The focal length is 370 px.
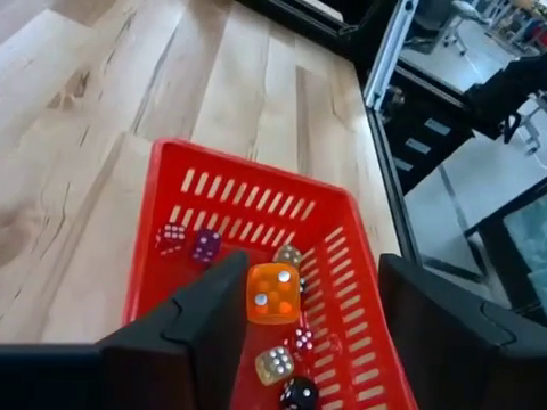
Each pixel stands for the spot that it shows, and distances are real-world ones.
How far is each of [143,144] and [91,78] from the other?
67mm

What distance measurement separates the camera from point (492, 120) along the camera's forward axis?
23.34 inches

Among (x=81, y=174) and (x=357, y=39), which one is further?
(x=357, y=39)

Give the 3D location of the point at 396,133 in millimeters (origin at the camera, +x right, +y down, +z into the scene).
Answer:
(200, -116, 600)

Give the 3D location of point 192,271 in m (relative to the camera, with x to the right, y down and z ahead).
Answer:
(-0.043, 0.035, 0.196)

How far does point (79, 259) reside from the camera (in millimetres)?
180

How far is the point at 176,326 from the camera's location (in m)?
0.065

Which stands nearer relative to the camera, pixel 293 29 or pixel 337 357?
pixel 337 357

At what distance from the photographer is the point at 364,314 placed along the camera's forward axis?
0.177 metres

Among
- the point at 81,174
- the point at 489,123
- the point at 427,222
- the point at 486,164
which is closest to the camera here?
the point at 81,174

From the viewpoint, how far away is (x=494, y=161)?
320.2 cm

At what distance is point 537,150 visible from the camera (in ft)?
11.598

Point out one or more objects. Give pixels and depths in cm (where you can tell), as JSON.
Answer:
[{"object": "red basket", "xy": [351, 297], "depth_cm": 18.6}, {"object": "orange die", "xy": [271, 293]}]

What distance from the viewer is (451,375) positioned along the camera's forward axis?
2.65 inches

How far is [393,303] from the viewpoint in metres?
0.092

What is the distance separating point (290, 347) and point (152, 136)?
0.165 meters

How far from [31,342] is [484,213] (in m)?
2.790

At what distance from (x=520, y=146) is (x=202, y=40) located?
4317mm
